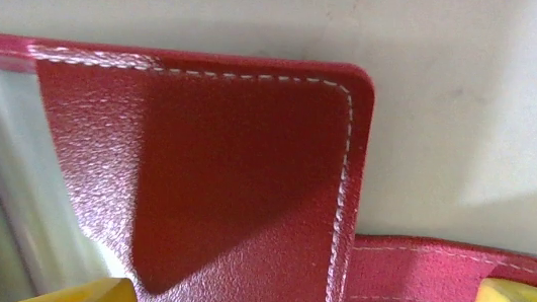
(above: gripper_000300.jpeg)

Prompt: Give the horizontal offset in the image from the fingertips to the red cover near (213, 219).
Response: Left by 1.9cm

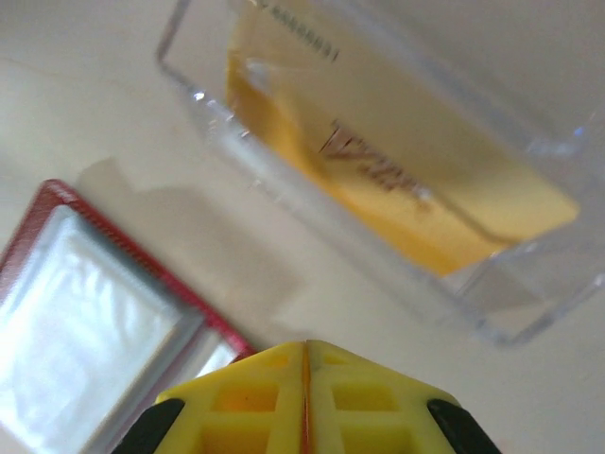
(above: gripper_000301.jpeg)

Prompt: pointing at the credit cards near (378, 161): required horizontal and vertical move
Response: Right by 1.7cm, up by 4.7cm

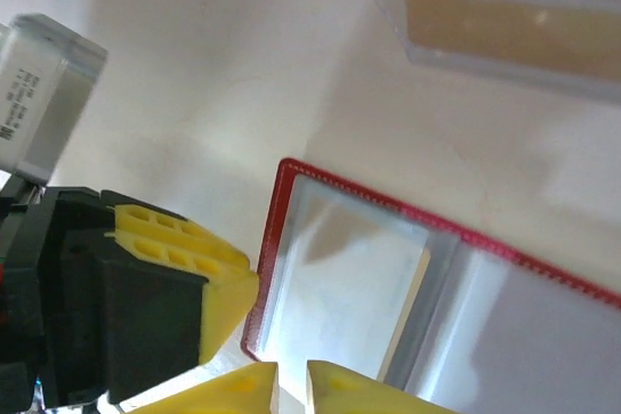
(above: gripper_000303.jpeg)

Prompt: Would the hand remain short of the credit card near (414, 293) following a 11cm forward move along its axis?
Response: No

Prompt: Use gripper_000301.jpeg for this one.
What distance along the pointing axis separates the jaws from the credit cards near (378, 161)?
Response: 1.6cm

